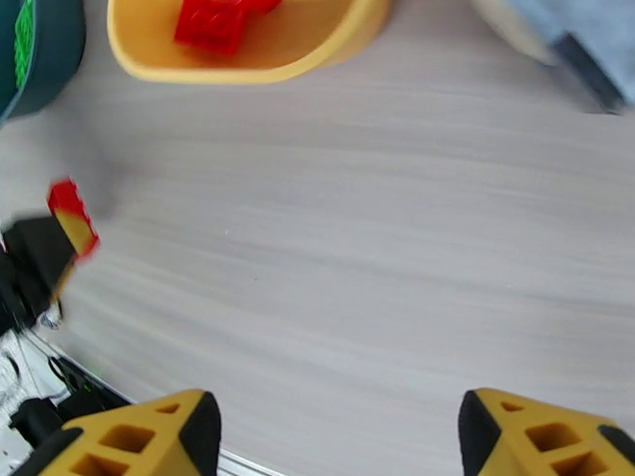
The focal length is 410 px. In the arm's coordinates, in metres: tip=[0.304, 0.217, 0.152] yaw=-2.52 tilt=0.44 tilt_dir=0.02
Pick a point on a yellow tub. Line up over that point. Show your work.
Yellow tub: at (330, 15)
Where the gripper would land: (443, 247)
Offset right in the image ≈ -0.061 m
Offset up in the image ≈ 0.126 m
Image right, in the arm's axes = (cos(yaw), sin(yaw)) = (cos(-2.52), sin(-2.52)) = (-0.813, -0.582)
Image up, in the arm's axes = (-sin(yaw), cos(yaw)) = (0.582, -0.813)
Move = offset right × image right + offset up × image up = -0.061 × (-0.813, -0.582) + 0.126 × (0.582, -0.813) = (0.123, -0.067) m
Goal = tip + move = (0.304, 0.217) + (0.123, -0.067) = (0.427, 0.150) m
Distance to move = √(0.123² + (-0.067)²) = 0.140 m
Lined up before moving (within 0.02 m)? 0.140 ≥ 0.02, so no
